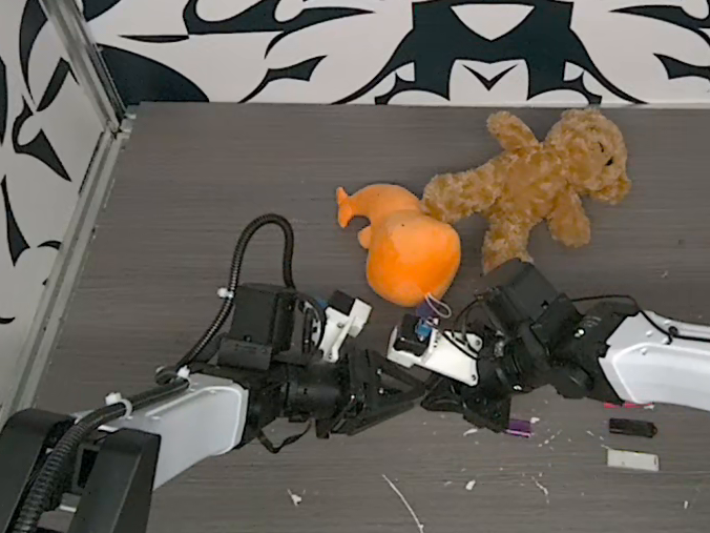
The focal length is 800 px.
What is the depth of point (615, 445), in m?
0.897
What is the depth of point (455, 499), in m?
0.865
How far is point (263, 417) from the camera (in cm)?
69.9
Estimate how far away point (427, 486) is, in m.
0.873
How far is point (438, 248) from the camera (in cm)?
96.8
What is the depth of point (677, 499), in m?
0.863
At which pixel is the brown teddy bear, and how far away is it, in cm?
(552, 176), 106.1 cm
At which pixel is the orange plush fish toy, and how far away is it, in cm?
(415, 254), 96.2 cm
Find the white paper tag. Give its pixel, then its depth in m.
(650, 462), 0.885 m
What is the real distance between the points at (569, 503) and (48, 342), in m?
0.681
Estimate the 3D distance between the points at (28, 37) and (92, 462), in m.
0.767
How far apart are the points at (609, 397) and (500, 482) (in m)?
0.273
